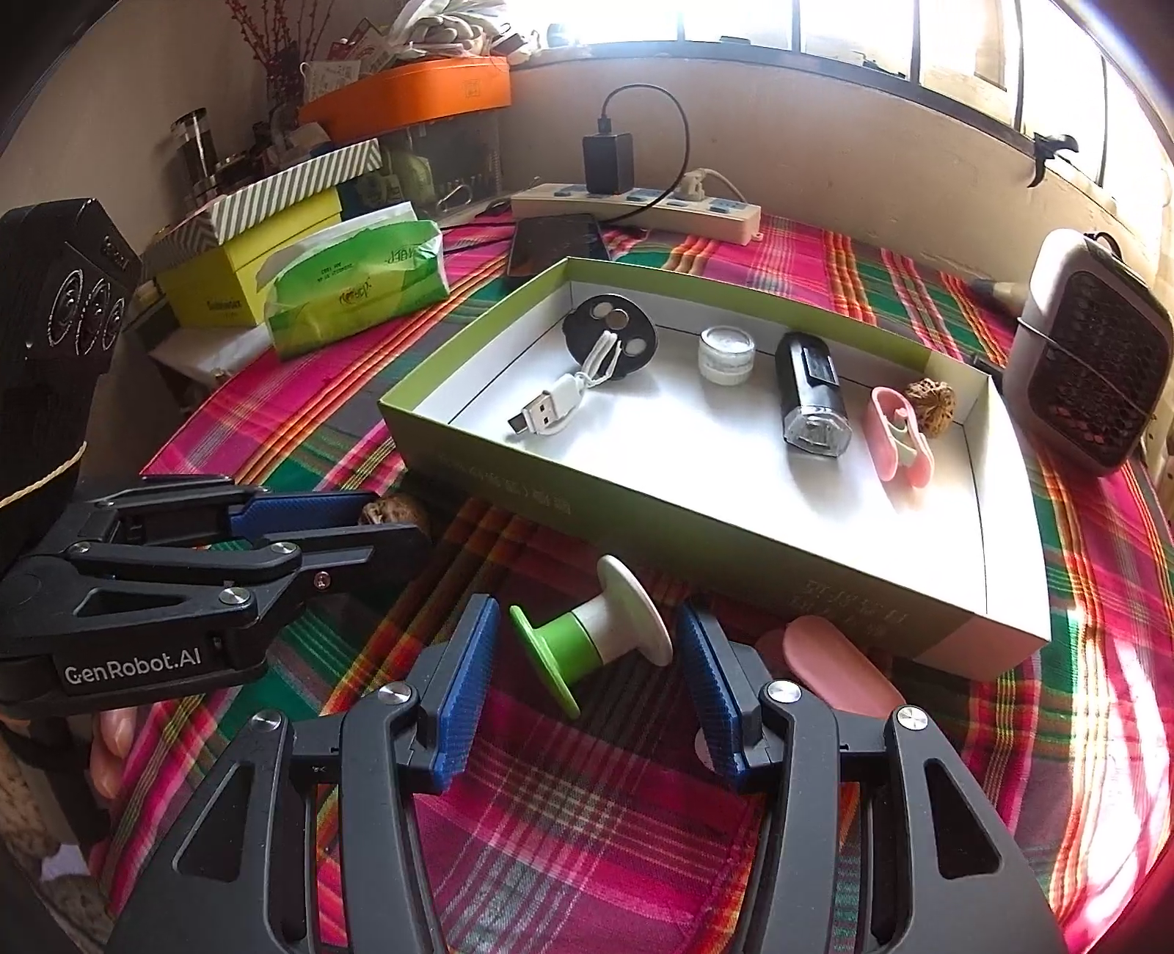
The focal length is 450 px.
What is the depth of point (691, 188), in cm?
35.4
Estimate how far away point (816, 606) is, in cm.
11.4
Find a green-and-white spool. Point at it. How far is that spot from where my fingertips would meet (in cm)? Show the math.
Where the fingertips would meet: at (587, 617), depth ≈ 12.9 cm
Green-and-white spool: at (591, 635), depth ≈ 10.7 cm
Forward = object depth - fingertip depth = 10.7 - 12.9 = -2.2 cm
Right of the fingertips ≈ 0.1 cm
Down from the fingertips ≈ -0.2 cm
Distance = √(forward² + right² + down²) = √((-2.2)² + 0.1² + (-0.2)²) = 2.2 cm
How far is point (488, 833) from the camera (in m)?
0.09
